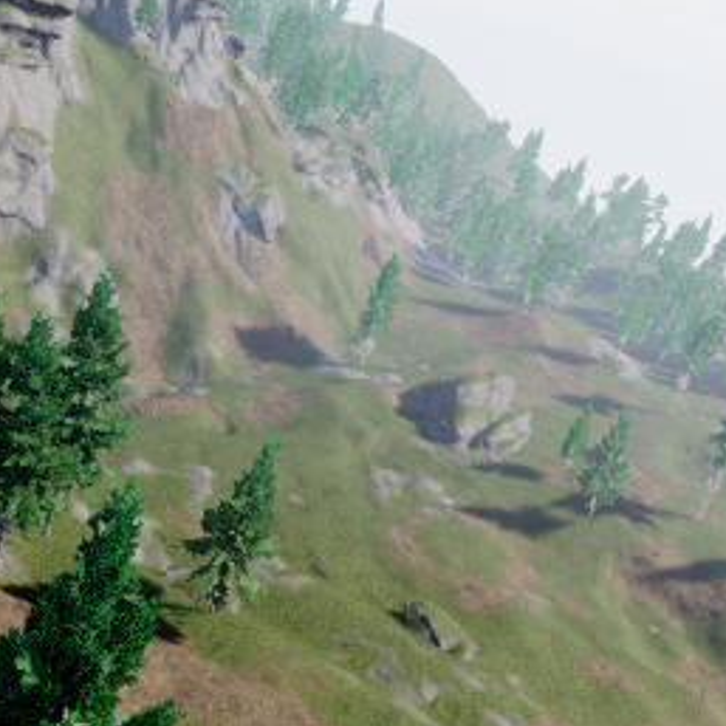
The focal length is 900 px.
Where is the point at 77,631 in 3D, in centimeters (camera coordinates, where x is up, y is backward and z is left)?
(-406, -1361, 439)

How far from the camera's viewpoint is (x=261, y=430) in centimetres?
7875

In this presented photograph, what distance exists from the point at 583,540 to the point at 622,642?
1232cm

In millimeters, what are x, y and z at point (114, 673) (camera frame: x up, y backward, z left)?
(-5240, -15227, 4269)

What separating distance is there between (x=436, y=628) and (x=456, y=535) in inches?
679

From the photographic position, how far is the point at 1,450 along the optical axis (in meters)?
39.9

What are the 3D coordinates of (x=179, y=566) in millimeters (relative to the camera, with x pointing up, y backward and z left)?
(-11442, -50925, 10594)

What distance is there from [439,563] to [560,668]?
11315 mm

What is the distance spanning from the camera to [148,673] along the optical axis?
3901cm

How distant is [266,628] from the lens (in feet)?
164

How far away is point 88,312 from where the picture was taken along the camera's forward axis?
142 ft

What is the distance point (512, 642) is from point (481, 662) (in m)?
5.11

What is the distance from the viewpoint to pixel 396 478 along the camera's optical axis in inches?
3112

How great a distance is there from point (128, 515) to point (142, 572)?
1464 inches

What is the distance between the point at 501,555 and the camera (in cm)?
7299

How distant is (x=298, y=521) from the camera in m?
66.3

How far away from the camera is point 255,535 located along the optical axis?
144 feet
